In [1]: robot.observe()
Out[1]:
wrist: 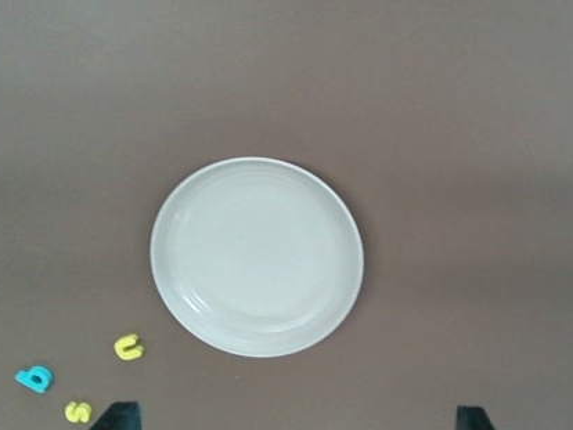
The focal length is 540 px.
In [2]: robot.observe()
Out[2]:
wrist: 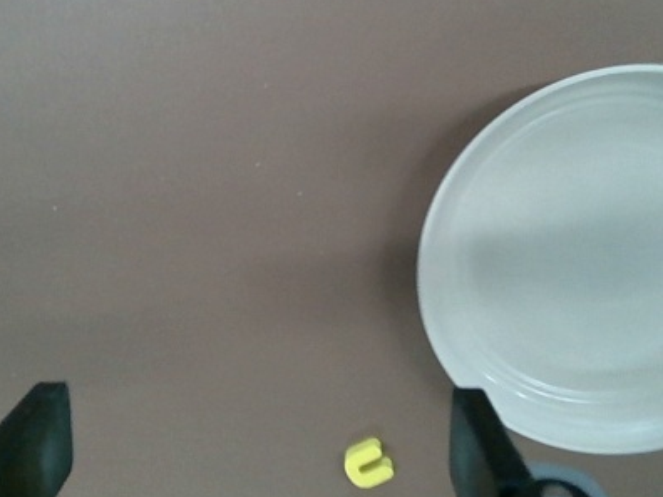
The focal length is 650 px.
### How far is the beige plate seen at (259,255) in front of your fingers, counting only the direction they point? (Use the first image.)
Approx. 0.357 m.

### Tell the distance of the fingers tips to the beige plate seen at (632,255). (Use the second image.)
About 0.242 m straight-line.

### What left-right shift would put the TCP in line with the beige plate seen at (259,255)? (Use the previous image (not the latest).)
0.062 m to the left.

